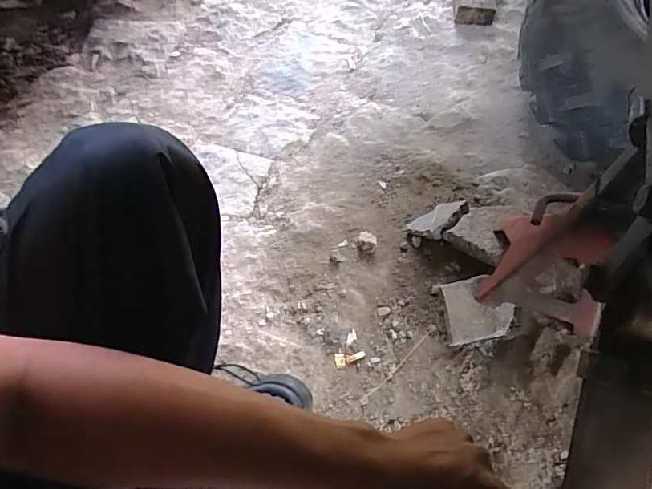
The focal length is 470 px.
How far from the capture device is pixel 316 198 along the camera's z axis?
894 mm

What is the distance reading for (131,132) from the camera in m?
0.373

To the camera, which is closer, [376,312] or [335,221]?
[376,312]

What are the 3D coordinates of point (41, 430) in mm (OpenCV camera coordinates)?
(-165, 108, 289)

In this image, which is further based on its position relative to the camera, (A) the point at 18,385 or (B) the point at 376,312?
(B) the point at 376,312

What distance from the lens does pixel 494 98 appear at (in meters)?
0.999

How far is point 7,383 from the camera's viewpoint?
0.285 m

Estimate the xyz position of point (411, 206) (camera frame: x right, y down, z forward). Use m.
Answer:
(0.162, -0.072, 0.872)

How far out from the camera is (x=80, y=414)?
295 mm

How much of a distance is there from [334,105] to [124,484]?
832 mm

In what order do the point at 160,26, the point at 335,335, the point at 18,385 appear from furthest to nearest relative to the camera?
1. the point at 160,26
2. the point at 335,335
3. the point at 18,385

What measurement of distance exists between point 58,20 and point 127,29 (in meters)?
0.230

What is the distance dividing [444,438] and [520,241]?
38.6cm

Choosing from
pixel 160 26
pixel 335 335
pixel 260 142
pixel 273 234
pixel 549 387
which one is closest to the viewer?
pixel 549 387

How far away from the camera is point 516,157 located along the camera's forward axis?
0.915 m

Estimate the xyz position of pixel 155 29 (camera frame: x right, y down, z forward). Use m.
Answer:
(-0.388, -0.495, 1.116)

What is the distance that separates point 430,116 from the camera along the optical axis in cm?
99.0

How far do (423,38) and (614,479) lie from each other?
1001 mm

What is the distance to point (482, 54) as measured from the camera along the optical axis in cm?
106.8

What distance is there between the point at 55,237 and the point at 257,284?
450mm

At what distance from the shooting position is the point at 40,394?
29.0cm

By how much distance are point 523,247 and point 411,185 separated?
0.295 metres

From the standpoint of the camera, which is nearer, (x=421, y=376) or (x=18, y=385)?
(x=18, y=385)
